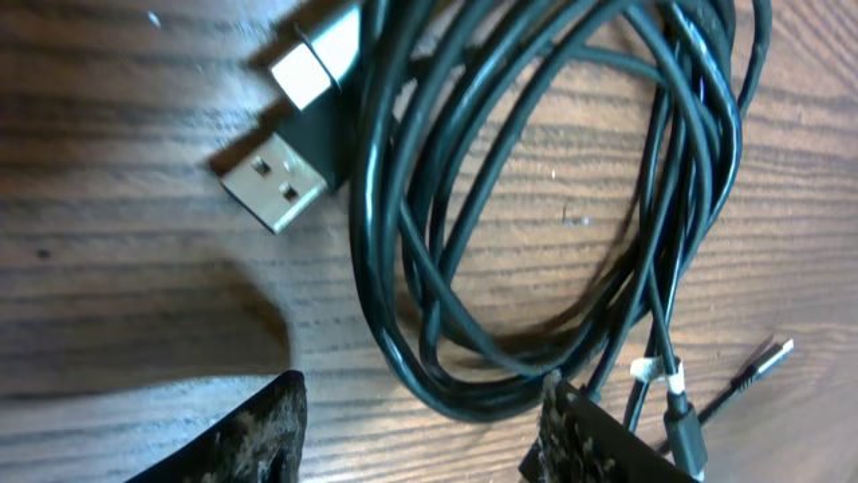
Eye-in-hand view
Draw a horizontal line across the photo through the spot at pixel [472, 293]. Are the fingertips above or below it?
Below

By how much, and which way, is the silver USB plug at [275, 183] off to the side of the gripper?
Left by 2.5 centimeters

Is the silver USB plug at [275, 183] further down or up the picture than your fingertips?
Up

